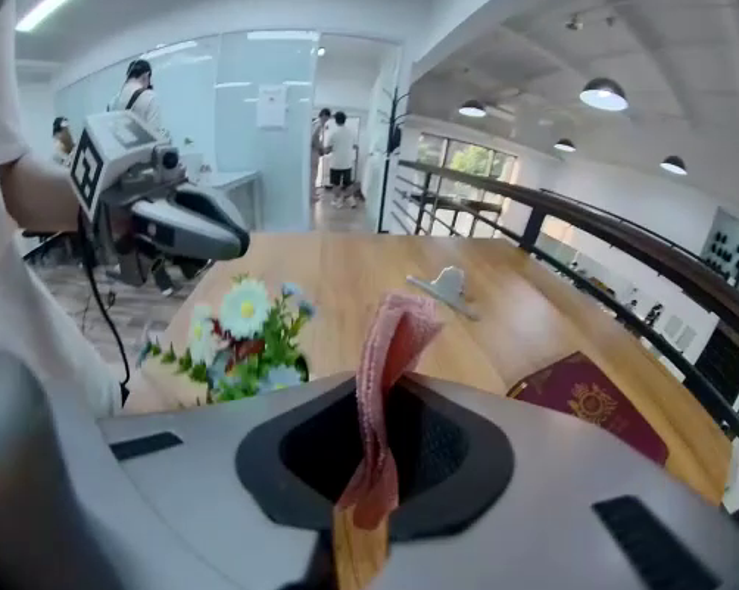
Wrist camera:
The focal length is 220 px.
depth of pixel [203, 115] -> 168.8 cm
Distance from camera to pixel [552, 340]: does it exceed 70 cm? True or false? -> false
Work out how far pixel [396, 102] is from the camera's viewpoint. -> 183.0 cm
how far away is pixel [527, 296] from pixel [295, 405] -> 58.0 cm
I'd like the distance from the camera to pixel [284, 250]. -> 57.9 cm
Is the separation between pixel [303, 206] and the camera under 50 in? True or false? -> false
